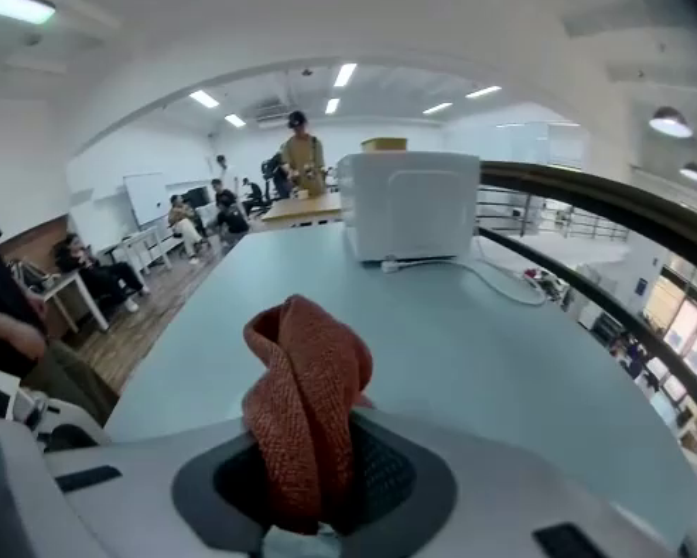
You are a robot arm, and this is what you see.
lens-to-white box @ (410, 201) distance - 45 centimetres
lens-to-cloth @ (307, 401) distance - 8 centimetres
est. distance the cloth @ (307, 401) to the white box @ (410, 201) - 46 centimetres
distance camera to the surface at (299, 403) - 7 centimetres
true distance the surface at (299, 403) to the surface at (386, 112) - 664 centimetres
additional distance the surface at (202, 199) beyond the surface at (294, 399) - 413 centimetres
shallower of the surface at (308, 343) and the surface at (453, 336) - the surface at (308, 343)
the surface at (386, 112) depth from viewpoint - 495 centimetres
